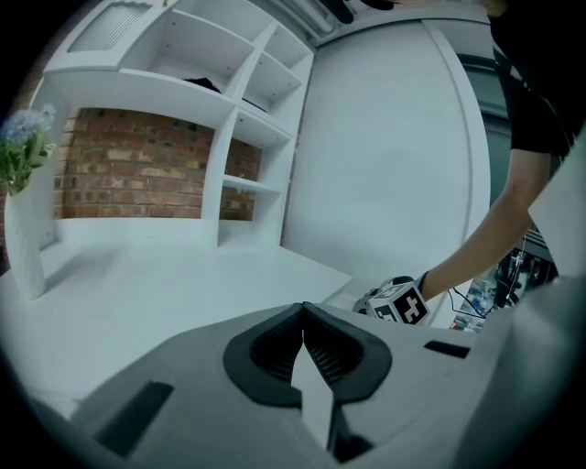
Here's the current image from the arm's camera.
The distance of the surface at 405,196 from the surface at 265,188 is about 0.614 metres.
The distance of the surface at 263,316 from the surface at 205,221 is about 0.530 metres.
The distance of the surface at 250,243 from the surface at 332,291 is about 0.399 metres.
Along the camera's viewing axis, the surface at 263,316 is 0.082 metres out.
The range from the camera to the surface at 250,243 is 0.578 metres.
